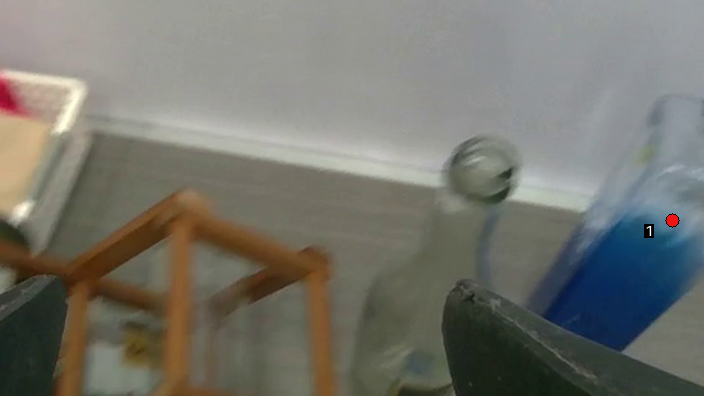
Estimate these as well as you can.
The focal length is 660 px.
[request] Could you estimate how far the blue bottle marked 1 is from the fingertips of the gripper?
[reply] 0.290 metres
